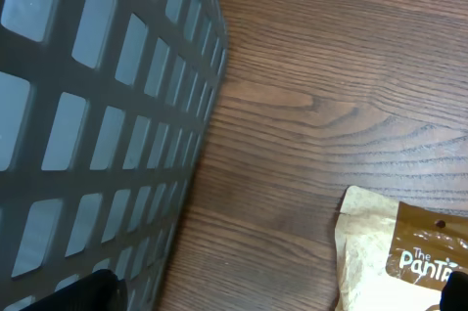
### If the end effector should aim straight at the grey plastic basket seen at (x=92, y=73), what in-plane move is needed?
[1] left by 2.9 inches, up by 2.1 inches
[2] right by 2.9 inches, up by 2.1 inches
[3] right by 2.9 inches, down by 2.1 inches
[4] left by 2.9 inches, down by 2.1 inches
1

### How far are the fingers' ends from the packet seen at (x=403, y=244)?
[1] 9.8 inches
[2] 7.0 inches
2

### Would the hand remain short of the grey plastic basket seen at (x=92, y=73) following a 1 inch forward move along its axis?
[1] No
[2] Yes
2

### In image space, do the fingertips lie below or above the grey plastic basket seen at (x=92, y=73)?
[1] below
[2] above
1

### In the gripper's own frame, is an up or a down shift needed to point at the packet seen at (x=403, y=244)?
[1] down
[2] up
1

